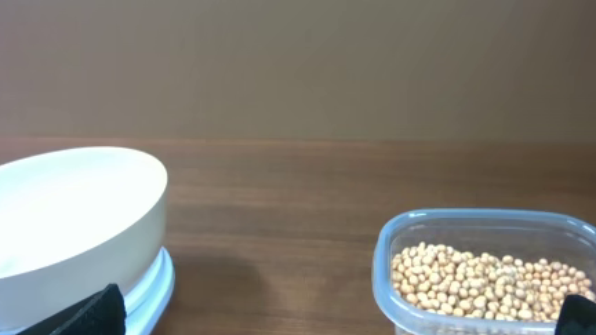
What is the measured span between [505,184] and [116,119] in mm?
551

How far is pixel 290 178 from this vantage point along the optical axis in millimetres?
546

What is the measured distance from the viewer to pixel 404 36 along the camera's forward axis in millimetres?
556

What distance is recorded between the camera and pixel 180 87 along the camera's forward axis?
0.647 meters

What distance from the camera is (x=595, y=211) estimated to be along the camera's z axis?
436 millimetres

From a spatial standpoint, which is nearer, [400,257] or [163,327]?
[400,257]

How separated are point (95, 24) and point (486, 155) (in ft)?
1.814

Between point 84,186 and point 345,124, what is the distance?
0.347 metres

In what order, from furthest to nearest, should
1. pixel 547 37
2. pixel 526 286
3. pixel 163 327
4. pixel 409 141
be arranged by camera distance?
pixel 409 141, pixel 547 37, pixel 163 327, pixel 526 286

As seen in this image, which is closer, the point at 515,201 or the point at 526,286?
the point at 526,286

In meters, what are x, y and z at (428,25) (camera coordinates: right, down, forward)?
(0.165, -0.179, 0.544)

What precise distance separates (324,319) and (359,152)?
11.75 inches

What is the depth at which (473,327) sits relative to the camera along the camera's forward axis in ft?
0.760

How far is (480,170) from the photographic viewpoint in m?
0.531

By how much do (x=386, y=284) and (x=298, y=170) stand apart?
1.006ft

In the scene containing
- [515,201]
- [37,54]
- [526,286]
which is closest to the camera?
[526,286]

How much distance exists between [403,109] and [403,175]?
0.374ft

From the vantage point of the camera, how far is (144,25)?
61.3cm

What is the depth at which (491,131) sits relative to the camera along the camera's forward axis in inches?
23.34

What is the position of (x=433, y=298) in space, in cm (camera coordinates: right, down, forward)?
(8.5, 8.2, 27.5)

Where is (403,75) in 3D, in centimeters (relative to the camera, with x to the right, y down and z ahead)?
(14.1, -12.3, 57.9)

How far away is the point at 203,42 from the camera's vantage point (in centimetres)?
60.8

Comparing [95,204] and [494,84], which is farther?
[494,84]
